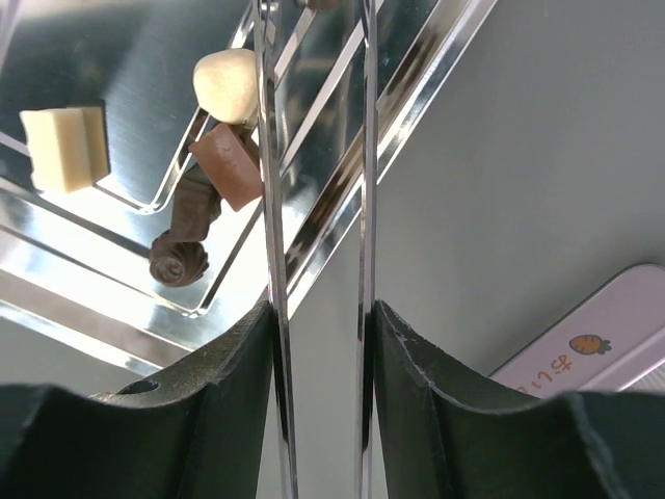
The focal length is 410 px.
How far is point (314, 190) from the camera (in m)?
0.205
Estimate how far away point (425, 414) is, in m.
0.066
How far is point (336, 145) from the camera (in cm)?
19.8
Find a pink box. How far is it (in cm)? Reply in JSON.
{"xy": [592, 333], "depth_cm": 22.2}
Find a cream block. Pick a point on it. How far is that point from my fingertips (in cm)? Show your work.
Where the fingertips would meet: at (322, 308), depth ~ 14.9 cm
Cream block: at (64, 149), depth ~ 17.4 cm
Forward = object depth - fingertip depth = 17.4 - 14.9 = 2.5 cm
Right of the fingertips ~ -11.2 cm
Down from the fingertips ~ -6.5 cm
Total distance = sqrt(forward**2 + right**2 + down**2) = sqrt(2.5**2 + (-11.2)**2 + (-6.5)**2) = 13.2 cm
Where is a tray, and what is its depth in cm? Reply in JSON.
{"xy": [416, 94], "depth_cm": 18.8}
